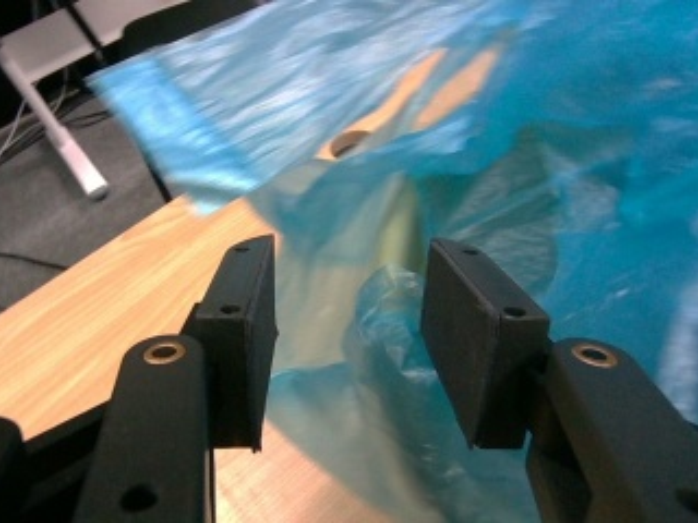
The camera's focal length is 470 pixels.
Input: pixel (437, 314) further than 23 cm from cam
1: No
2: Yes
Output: 1
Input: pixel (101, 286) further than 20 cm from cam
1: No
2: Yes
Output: 2
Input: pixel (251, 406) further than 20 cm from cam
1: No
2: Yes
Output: 1
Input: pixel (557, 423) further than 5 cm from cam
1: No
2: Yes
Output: 2
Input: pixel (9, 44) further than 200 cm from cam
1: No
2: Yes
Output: 1
